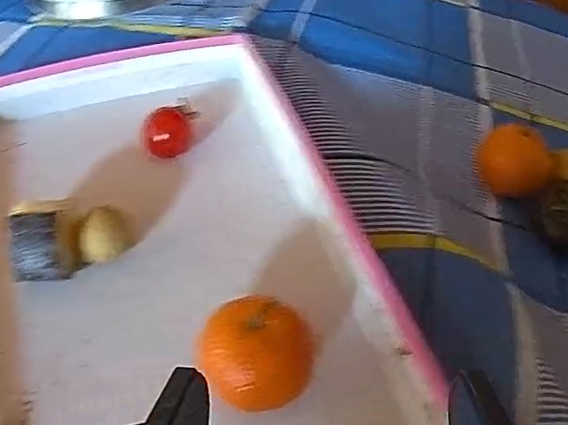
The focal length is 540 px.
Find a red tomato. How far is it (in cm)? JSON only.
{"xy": [167, 133], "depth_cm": 24.6}
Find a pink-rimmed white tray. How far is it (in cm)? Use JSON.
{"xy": [325, 190], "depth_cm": 22.1}
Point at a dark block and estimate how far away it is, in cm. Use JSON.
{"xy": [40, 241], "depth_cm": 18.3}
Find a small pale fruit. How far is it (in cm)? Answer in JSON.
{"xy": [104, 234], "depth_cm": 20.2}
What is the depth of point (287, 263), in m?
0.226
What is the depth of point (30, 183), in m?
0.238
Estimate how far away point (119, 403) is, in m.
0.177
